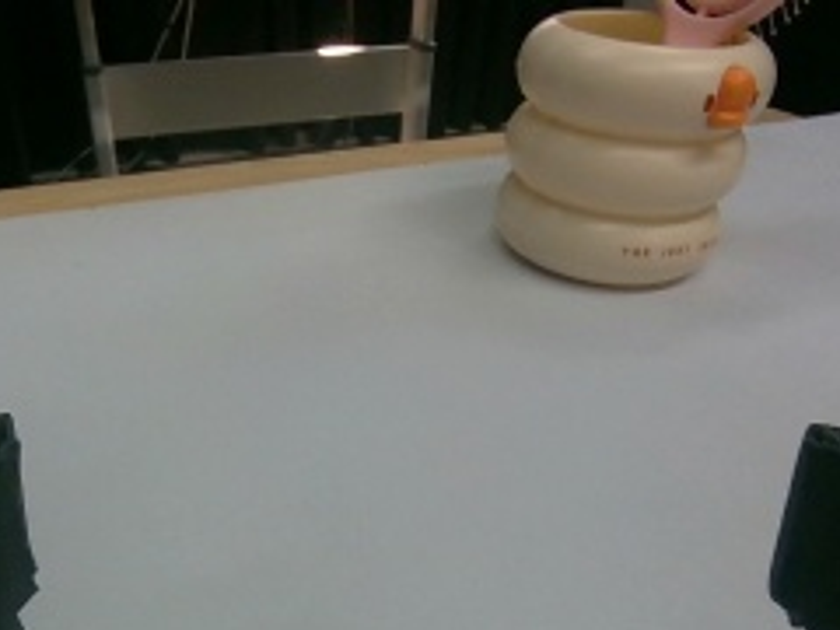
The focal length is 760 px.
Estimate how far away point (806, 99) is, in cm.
99.8
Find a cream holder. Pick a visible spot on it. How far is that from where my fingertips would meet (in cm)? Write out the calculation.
Where the fingertips would meet: at (393, 471), depth ≈ 11.4 cm
Cream holder: at (624, 141), depth ≈ 30.2 cm
Ahead = object depth − fingertip depth = 30.2 − 11.4 = 18.8 cm
Right of the fingertips ≈ 10.8 cm
Down from the fingertips ≈ -11.9 cm
Distance = √(ahead² + right² + down²) = √(18.8² + 10.8² + (-11.9)²) = 24.7 cm
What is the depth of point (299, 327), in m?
0.307
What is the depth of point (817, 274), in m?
0.357
